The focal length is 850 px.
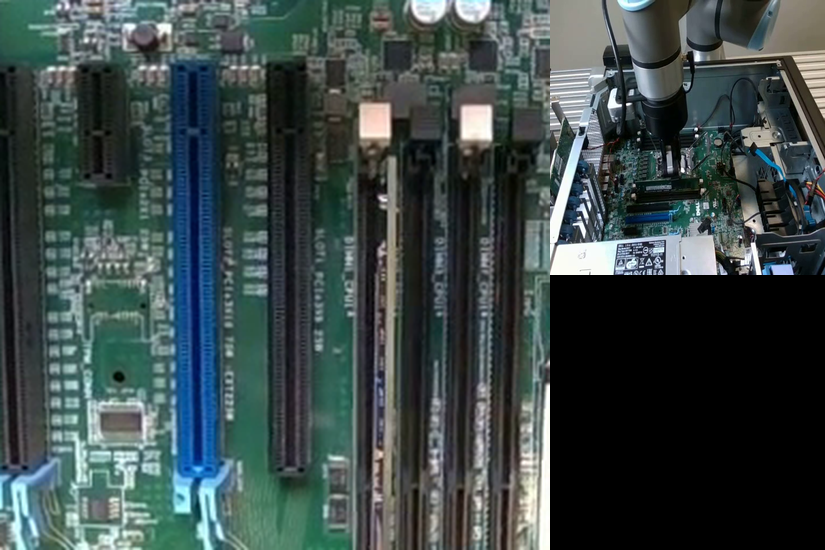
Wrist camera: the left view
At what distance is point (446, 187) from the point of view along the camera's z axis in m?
0.185

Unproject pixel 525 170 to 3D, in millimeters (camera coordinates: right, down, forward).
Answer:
(52, -22, 173)

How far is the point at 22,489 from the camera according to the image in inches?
7.28

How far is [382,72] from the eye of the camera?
0.186 metres

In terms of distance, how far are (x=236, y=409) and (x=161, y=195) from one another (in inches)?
2.04

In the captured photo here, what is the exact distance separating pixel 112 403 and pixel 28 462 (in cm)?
2.2

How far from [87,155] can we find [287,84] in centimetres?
4.6

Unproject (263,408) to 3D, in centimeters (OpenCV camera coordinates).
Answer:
(-0.2, 3.1, 19.4)

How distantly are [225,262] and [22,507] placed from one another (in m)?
0.070

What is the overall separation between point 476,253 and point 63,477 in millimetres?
109

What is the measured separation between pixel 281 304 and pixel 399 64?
0.059 metres

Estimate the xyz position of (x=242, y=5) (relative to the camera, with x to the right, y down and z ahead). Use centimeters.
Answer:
(-0.7, -6.0, 18.7)

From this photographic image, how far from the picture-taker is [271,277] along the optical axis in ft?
0.622

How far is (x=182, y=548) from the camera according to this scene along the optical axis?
0.652 feet

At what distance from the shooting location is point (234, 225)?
0.191 meters

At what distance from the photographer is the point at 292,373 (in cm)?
19.0

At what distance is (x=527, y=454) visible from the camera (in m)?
0.190

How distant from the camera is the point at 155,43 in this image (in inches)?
7.40
